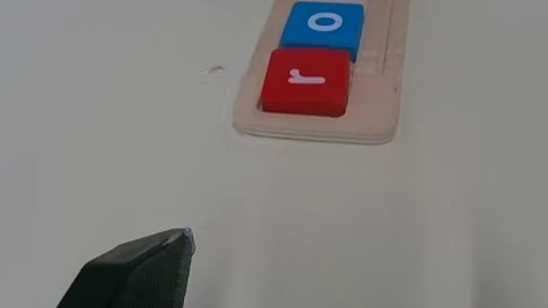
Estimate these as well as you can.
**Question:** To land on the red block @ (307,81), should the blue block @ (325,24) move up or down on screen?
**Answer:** down

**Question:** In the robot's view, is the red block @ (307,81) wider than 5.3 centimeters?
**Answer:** no

